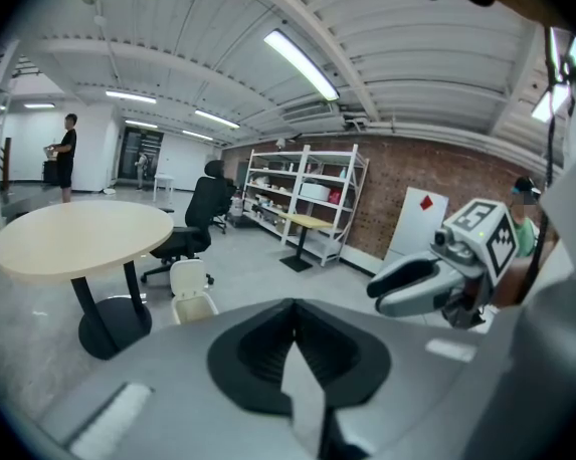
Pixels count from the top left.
Operator: Which is nearer in depth, the surface at [375, 150] or the bin @ [193, 299]?
Robot: In this photo, of the surface at [375, 150] and the bin @ [193, 299], the one closer to the camera is the bin @ [193, 299].
Operator: Say how far the surface at [283, 179] is from the bin @ [193, 299].
Robot: Measured point to point, the surface at [283, 179] and the bin @ [193, 299] are 3.43 m apart.
Operator: Which object has the greater depth, the surface at [345, 254] or the surface at [323, 278]?
Robot: Of the surface at [345, 254] and the surface at [323, 278], the more distant from the viewpoint is the surface at [345, 254].
Operator: Quick one: depth of the surface at [383, 220]?
Robot: The distance between the lens and the surface at [383, 220] is 2.23 m.
Operator: How far from the surface at [215, 129] is the surface at [383, 220]?
Robot: The direct distance between the surface at [383, 220] and the surface at [215, 129] works out to 6.10 m.
Operator: Give the depth of the surface at [168, 142] relative to the camera.
Robot: The scene depth at the surface at [168, 142] is 4.51 m.
Operator: What's the distance from my viewpoint to the surface at [215, 129]?
Robot: Looking through the camera, the surface at [215, 129] is about 4.66 m away.
